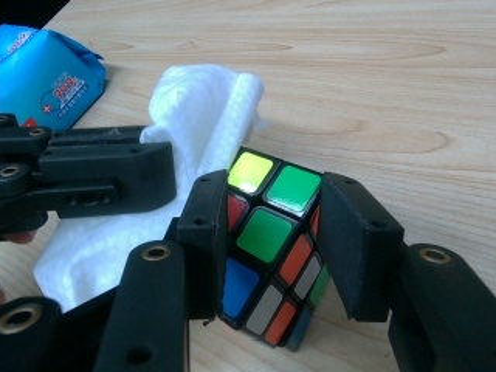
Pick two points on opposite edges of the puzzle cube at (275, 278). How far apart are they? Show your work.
True size: about 5.8 cm
Edges: (273, 345), (281, 159)
Apparent size = sqrt((281 - 273)^2 + (345 - 159)^2) = 186 px
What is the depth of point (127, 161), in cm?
10.2
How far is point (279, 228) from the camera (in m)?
0.096
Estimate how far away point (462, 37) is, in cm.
19.0
